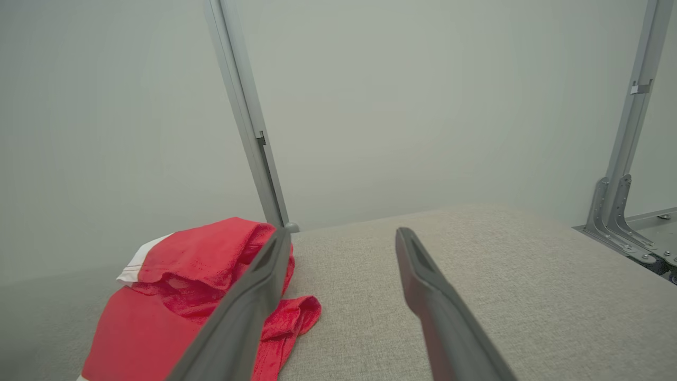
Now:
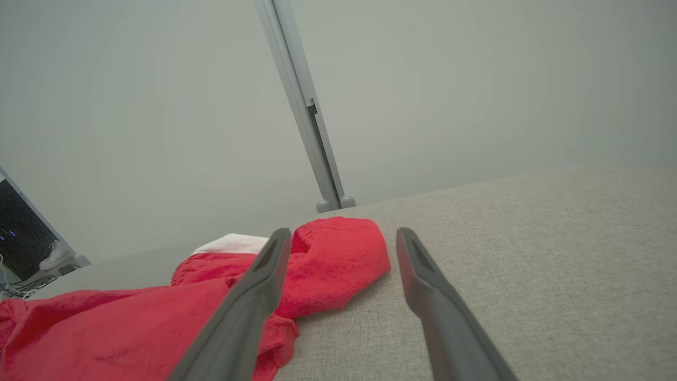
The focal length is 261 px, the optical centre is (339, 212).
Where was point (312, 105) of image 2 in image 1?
[261, 136]
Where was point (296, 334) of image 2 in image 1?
hidden
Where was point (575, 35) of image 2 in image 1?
[479, 101]
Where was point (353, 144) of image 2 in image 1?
[299, 175]
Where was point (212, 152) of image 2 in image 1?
[154, 173]
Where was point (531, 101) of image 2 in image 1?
[447, 151]
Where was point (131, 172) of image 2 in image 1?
[58, 189]
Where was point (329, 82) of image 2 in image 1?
[279, 119]
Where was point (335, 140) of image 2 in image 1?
[282, 171]
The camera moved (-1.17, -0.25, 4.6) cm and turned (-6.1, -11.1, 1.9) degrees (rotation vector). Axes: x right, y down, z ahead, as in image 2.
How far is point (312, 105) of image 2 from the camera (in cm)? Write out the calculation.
Same point in image 1: (261, 136)
Lens distortion: small
Corrected for the turn = (261, 136) rotated by (6.1, 11.1, -1.9) degrees = (309, 110)
Disparity in y = 110 - 105 = 5 px, too small to triangulate
Depth: about 61.3 cm
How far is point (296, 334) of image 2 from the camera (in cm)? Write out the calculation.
Same point in image 1: hidden, so can't triangulate
Depth: about 20.3 cm
